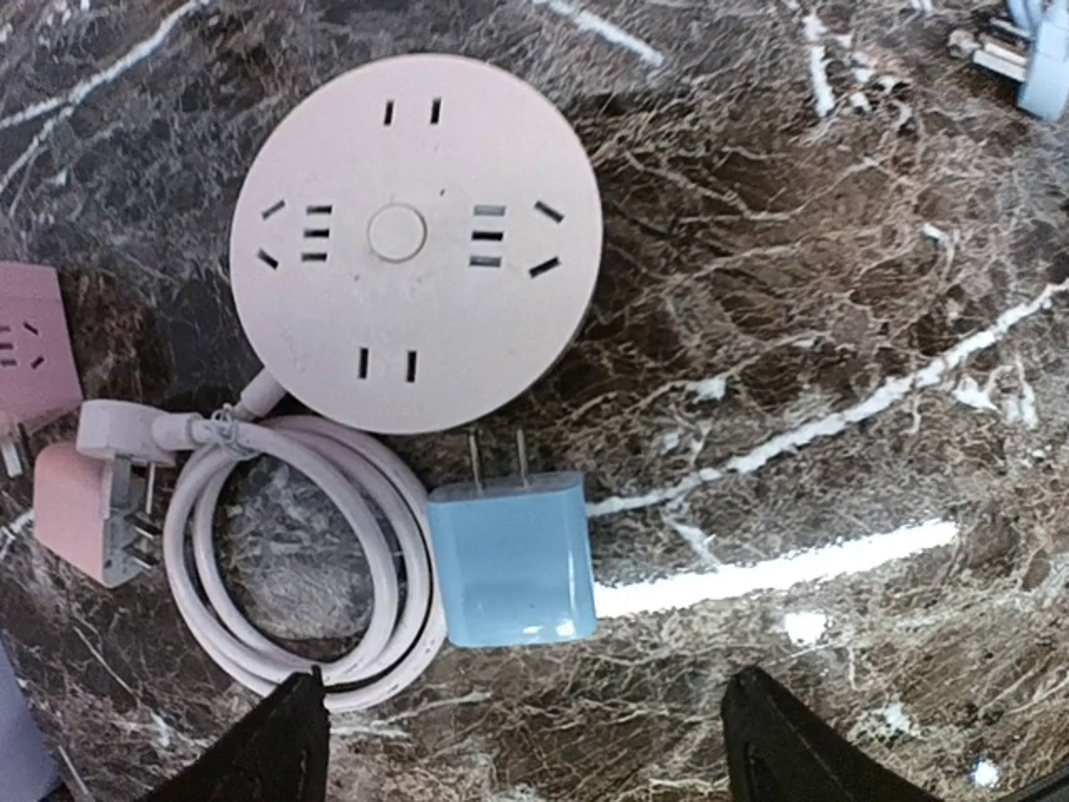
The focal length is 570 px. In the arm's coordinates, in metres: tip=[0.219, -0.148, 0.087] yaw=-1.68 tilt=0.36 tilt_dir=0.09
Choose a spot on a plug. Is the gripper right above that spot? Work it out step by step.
Plug: pixel (510, 538)
Spot straight below the gripper: (547, 598)
Offset right in the picture ≈ -0.009 m
Offset up in the picture ≈ 0.016 m
Picture right, in the arm's axes = (cos(yaw), sin(yaw)) = (cos(-1.68), sin(-1.68)) = (-0.109, -0.994)
Picture up, in the arm's axes = (-sin(yaw), cos(yaw)) = (0.994, -0.109)
Move = offset right × picture right + offset up × picture up = -0.009 × (-0.109, -0.994) + 0.016 × (0.994, -0.109) = (0.017, 0.007) m
New position = tip + move = (0.219, -0.148) + (0.017, 0.007) = (0.236, -0.141) m
Distance to move = √(0.017² + 0.007²) = 0.018 m
Lined up (within 0.02 m)? 0.018 < 0.02, so yes
